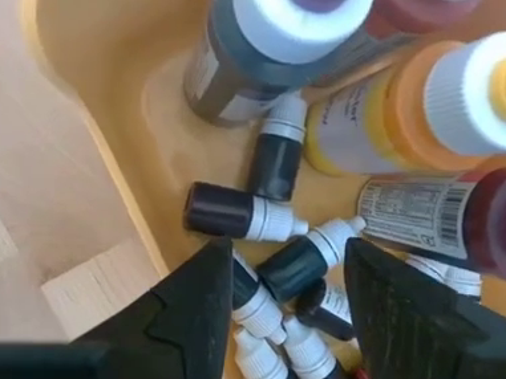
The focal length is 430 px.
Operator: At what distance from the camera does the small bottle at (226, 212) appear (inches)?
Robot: I'd estimate 6.5 in.
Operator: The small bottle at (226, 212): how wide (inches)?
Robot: Around 0.7 in across.
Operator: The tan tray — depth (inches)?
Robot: It's 4.9 in away.
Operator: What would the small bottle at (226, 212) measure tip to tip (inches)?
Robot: 2.0 in, roughly.
